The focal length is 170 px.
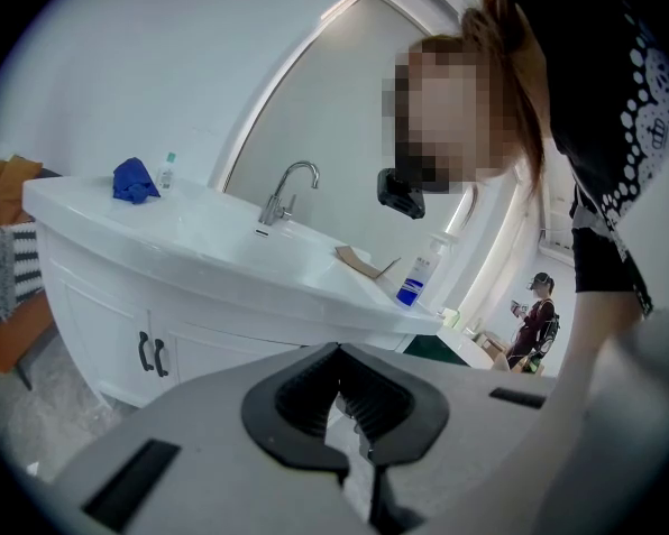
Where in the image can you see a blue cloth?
[134, 182]

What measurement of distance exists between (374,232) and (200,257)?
0.973m

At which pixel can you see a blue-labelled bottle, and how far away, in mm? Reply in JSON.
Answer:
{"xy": [415, 283], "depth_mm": 447}

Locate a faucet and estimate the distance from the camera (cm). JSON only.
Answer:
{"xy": [271, 210], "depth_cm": 56.5}

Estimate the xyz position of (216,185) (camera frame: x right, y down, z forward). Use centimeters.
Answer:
(-50.0, -34.2, 58.7)

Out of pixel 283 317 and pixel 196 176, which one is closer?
pixel 283 317

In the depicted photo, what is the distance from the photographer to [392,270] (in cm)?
122.7

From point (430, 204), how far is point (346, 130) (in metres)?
0.783

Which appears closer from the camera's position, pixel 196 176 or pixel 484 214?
pixel 196 176

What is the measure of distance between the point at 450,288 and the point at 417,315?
127.5cm

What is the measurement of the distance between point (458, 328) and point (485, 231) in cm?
123.4

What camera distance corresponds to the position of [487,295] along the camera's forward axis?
2114 millimetres

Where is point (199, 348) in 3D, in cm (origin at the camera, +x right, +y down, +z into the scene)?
(-25.9, 15.7, 25.9)

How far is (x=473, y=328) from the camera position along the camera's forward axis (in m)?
2.237

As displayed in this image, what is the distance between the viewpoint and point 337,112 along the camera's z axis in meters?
0.669

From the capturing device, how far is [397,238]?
111.7cm

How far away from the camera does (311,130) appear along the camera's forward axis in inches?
26.65

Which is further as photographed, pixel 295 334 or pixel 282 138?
pixel 282 138

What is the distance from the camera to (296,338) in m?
0.321

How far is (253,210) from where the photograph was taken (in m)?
0.581
